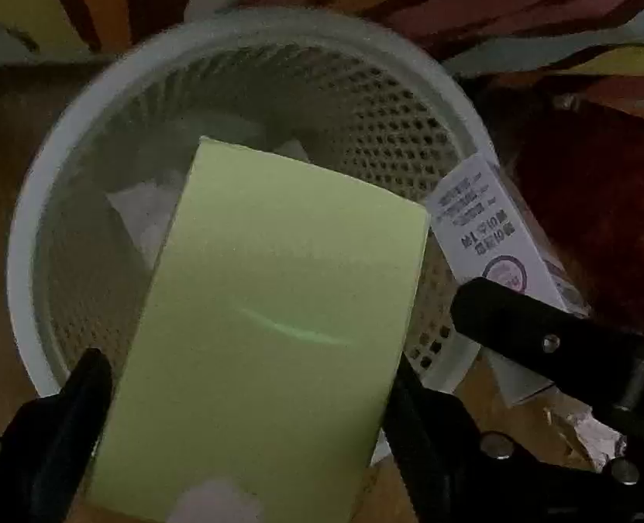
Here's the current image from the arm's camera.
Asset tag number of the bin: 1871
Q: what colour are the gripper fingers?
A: The gripper fingers are black.
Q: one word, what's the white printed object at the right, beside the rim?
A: Box
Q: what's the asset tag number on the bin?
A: It's 1871
Q: From this vantage point, how far off is the green box seen at (263, 326)? Answer in a sentence.
A: Its depth is about 3.4 inches.
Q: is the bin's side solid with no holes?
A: No, the side of the bin is perforated with lots of small holes.
